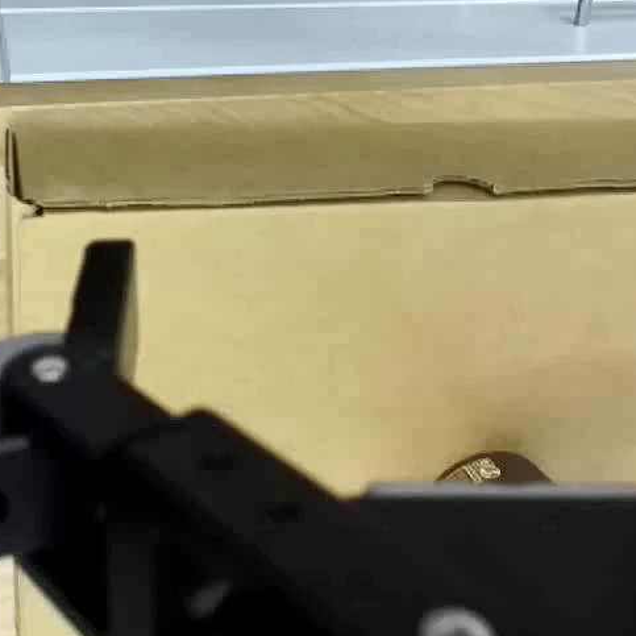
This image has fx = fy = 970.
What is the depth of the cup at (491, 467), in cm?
38.4
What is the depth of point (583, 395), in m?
0.396
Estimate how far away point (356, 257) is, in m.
0.347
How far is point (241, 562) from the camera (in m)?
0.080
